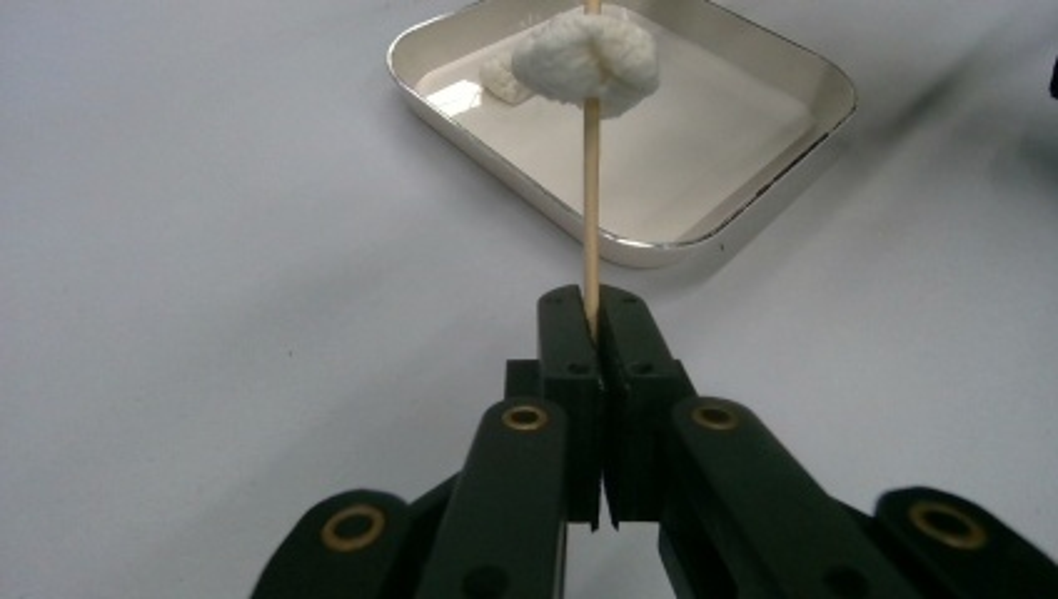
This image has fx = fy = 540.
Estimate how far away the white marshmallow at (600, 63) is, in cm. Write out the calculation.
Actual size ≈ 2.4 cm
Edge pixels: (527, 39), (658, 83)
Size in the image = √((658 - 527)² + (83 - 39)²) = 138 px
Distance = focal length · actual size / size in the image = 540 · 2.4 / 138 = 9.4 cm
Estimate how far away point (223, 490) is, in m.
0.131
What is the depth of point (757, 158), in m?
0.214
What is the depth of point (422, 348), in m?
0.158
